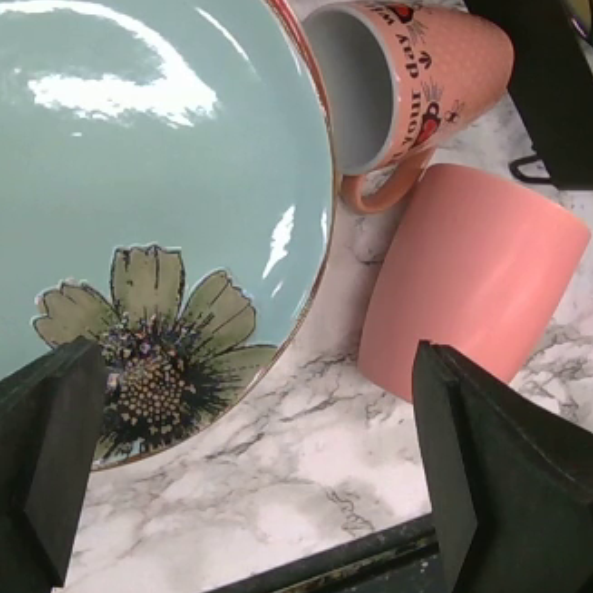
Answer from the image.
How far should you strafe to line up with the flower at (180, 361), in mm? Left by 35 mm
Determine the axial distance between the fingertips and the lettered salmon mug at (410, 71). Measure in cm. Approximately 14.9 cm
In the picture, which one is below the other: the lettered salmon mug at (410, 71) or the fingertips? The fingertips
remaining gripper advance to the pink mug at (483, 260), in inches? Approximately 4.5 in
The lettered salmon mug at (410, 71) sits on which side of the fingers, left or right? Right
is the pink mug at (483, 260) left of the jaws No
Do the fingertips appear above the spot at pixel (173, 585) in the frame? Yes
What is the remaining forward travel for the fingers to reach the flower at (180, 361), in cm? Approximately 6.8 cm
